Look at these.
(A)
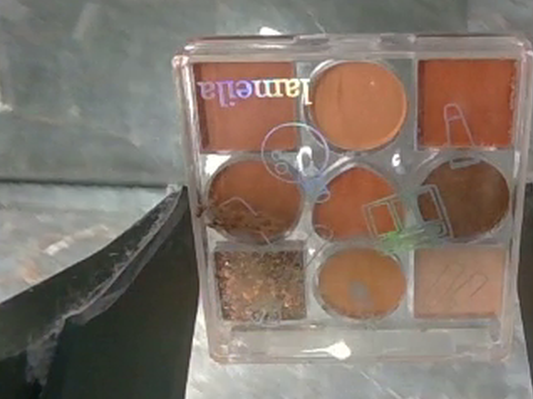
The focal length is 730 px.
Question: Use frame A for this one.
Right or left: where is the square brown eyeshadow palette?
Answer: Right

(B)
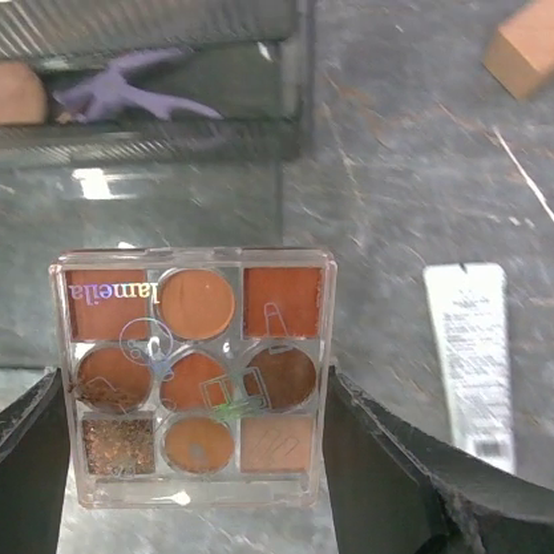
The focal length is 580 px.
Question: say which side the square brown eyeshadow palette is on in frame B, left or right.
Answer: Left

